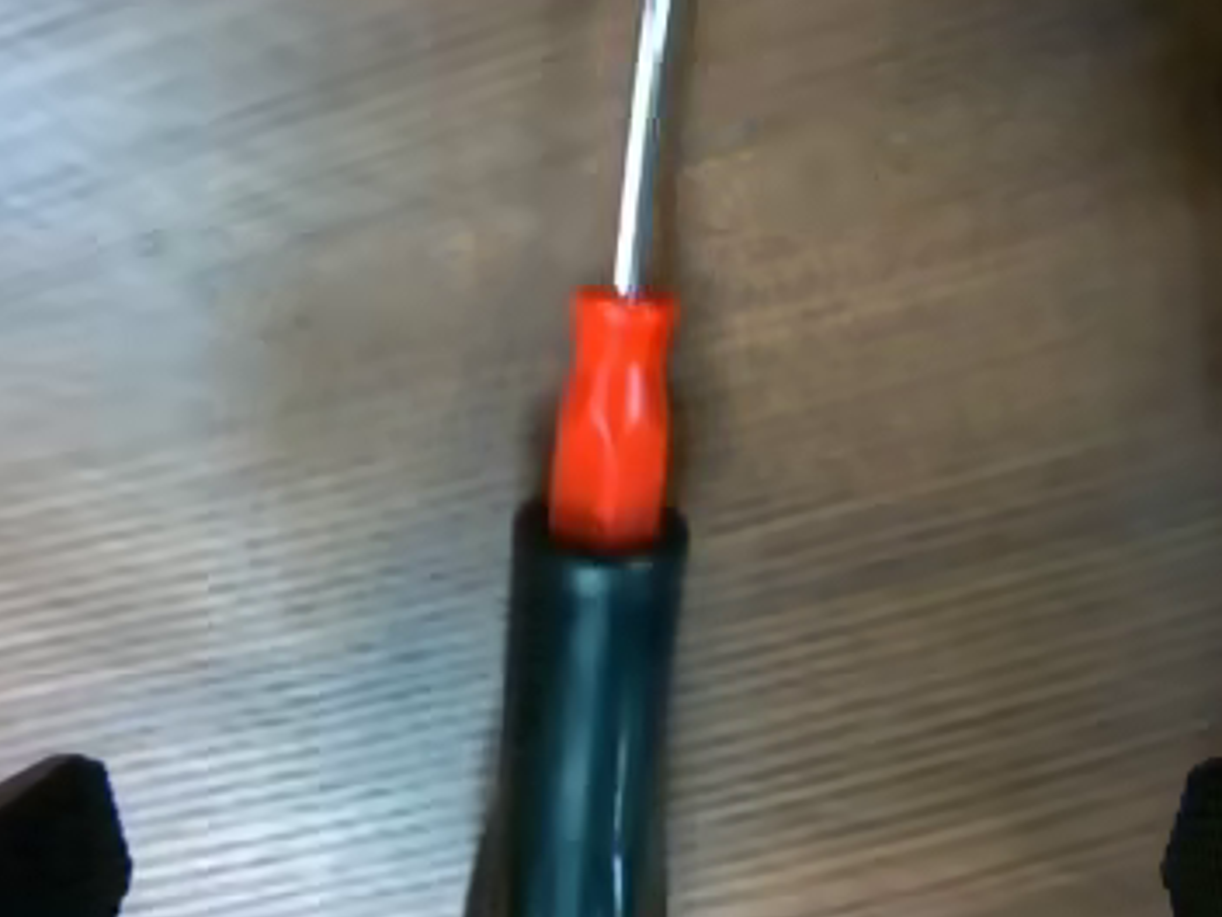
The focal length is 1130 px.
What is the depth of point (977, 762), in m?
0.14
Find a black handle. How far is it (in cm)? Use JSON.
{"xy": [571, 873], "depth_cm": 11.6}
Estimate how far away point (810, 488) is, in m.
0.12
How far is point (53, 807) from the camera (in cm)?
8.5
